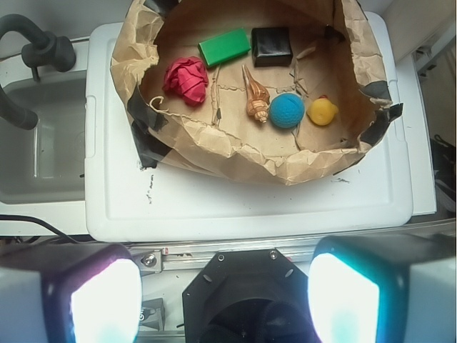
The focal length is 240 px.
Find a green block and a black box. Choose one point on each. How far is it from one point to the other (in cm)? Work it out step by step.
Green block: at (225, 48), depth ≈ 29.2 cm
Black box: at (272, 45), depth ≈ 28.3 cm
Offset across the image ≈ 5.8 cm
Depth offset = 29.2 − 28.3 = 0.9 cm
Straight-line distance = √(offset across the image² + depth offset²) = √(5.8² + 0.9²) = 5.9 cm
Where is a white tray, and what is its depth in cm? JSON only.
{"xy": [235, 200], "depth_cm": 28.5}
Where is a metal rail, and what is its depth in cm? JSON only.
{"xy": [193, 263], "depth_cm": 28.1}
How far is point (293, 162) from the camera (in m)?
0.194
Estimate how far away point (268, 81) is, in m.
0.302
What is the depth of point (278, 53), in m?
0.282
